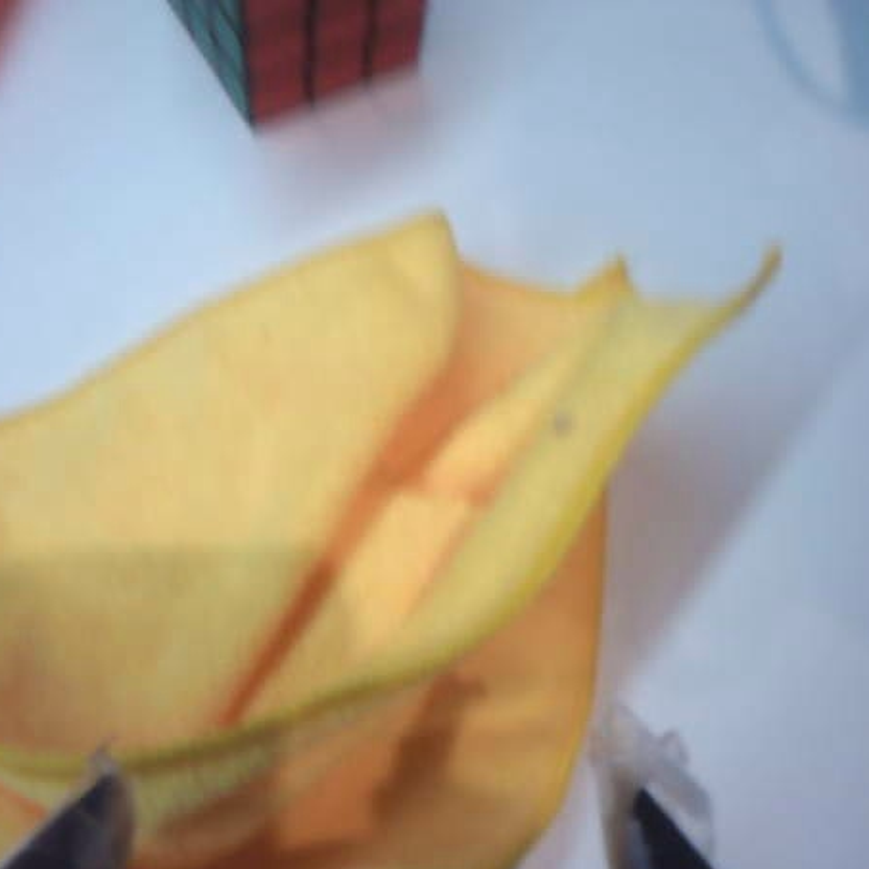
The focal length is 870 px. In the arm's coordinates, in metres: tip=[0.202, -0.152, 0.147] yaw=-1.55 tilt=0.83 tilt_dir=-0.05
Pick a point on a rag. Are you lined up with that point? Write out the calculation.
Rag: at (302, 574)
Where the gripper would land, going straight down: (367, 783)
Error right in the picture ≈ -0.016 m
Error up in the picture ≈ 0.040 m
Picture right, in the arm's axes = (cos(yaw), sin(yaw)) = (cos(-1.55), sin(-1.55)) = (0.021, -1.000)
Picture up, in the arm's axes = (-sin(yaw), cos(yaw)) = (1.000, 0.021)
Move = error right · picture right + error up · picture up = -0.016 · (0.021, -1.000) + 0.040 · (1.000, 0.021) = (0.040, 0.017) m
Target = tip + move = (0.202, -0.152) + (0.040, 0.017) = (0.242, -0.135) m
Distance to move = √(0.040² + 0.017²) = 0.043 m
Lined up (within 0.02 m)? 0.043 ≥ 0.02, so no
